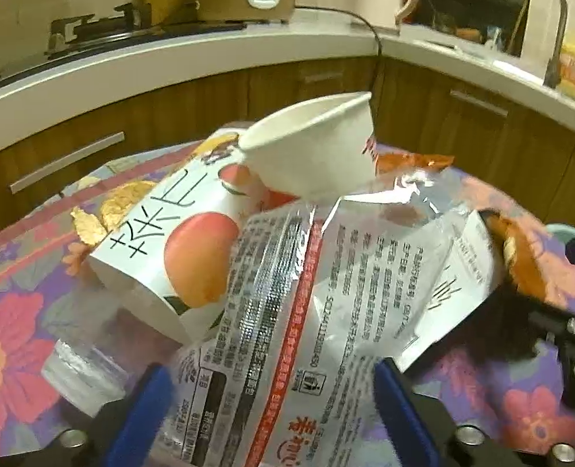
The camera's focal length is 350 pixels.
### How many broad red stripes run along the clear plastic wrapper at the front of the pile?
There is one broad red stripe on the wrapper.

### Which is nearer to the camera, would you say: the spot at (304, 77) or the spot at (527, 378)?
Weighing the spot at (304, 77) against the spot at (527, 378) for camera distance, the nearer is the spot at (527, 378).

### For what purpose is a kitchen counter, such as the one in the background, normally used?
Preparing food

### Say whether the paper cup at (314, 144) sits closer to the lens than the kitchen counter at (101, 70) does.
yes

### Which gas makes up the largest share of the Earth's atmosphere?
Nitrogen makes up the largest share of the Earth's atmosphere.

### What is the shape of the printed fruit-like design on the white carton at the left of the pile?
Roughly round

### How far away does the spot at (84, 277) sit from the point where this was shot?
From the viewpoint of this photo, the spot at (84, 277) is 21 centimeters away.

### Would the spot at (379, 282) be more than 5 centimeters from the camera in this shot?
yes

